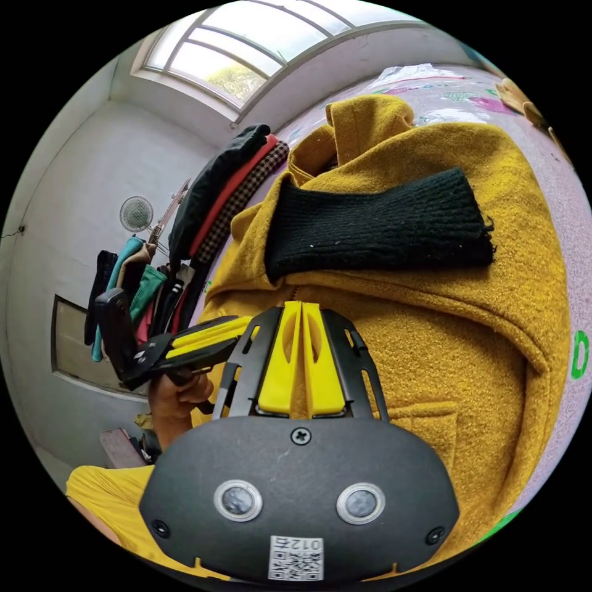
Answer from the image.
Judge whether the point at (169, 291) lies more than 1100 millimetres away from the camera. Answer yes or no.

no

Which one is deeper in the image, the point at (216, 278) or the point at (233, 208)?

the point at (233, 208)

Say the depth of the point at (356, 382).

66 millimetres

How far does the camera sit from the point at (321, 368)?

73 millimetres

Q: distance between the point at (169, 291) and the point at (216, 278)?

370 millimetres

Which one is deeper in the image, the point at (309, 229) or the point at (405, 268)?

the point at (309, 229)

